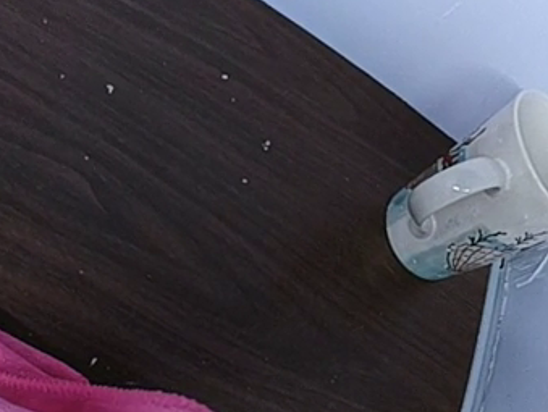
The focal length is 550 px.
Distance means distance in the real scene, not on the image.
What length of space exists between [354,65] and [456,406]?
11.30 inches

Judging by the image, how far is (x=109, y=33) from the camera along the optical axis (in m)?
0.354

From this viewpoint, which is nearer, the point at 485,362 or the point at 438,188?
the point at 438,188

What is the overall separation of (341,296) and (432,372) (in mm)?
91

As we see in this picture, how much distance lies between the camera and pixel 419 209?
300 millimetres

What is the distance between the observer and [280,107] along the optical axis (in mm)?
397

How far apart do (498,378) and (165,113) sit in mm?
352

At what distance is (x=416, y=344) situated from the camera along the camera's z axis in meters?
0.372

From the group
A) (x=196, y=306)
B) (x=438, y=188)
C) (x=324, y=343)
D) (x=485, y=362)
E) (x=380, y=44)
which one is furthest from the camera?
(x=380, y=44)

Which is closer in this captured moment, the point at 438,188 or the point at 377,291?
the point at 438,188

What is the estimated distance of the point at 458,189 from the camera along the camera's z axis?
28.0 cm

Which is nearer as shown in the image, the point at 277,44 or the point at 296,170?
the point at 296,170

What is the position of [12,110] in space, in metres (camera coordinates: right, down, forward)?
(-0.156, -0.058, 0.299)

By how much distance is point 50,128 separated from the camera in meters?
0.307

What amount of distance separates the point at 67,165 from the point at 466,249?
25.5 cm

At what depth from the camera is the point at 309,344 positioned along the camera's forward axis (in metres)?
0.332

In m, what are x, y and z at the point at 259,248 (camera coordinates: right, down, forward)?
(-0.009, 0.026, 0.342)

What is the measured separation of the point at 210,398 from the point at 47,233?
0.422 feet

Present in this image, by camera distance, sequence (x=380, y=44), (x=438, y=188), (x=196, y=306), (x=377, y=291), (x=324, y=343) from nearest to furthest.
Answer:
(x=438, y=188)
(x=196, y=306)
(x=324, y=343)
(x=377, y=291)
(x=380, y=44)

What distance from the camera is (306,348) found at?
330mm

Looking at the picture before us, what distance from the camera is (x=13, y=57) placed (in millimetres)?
313

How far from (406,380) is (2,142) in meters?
0.301

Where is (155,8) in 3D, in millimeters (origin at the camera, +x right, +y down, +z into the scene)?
(-85, -146, 381)
